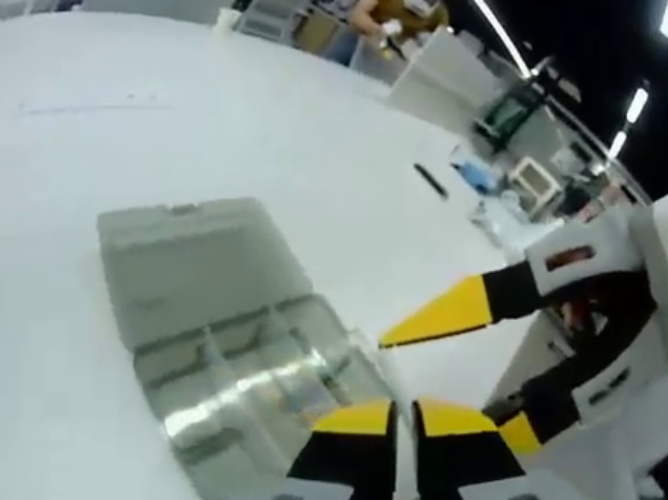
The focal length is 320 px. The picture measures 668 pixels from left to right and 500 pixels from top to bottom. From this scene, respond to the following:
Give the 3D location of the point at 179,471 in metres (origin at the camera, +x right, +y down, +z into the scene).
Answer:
(-0.112, 0.141, 0.158)

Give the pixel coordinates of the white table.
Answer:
(127, 137)

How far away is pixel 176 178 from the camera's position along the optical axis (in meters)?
0.34

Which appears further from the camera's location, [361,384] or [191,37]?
[191,37]

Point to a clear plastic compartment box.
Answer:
(241, 364)

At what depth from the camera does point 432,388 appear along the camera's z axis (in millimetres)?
312

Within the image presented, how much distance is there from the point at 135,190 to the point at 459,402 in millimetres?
426

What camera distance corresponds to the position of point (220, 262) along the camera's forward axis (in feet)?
0.93

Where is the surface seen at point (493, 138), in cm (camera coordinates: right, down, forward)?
(104.4, -77.6, 189.8)

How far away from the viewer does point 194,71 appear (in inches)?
21.29

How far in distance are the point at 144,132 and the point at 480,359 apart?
549mm

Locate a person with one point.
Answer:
(400,8)

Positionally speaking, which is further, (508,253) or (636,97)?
(636,97)

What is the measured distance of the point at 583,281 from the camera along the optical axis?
10.9cm

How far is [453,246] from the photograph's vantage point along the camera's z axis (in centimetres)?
57.7

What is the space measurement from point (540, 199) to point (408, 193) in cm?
84.0

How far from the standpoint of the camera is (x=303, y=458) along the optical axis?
70 millimetres

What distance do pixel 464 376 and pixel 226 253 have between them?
0.30 metres

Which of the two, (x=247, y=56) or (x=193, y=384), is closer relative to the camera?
(x=193, y=384)

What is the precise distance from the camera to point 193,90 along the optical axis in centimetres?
48.8
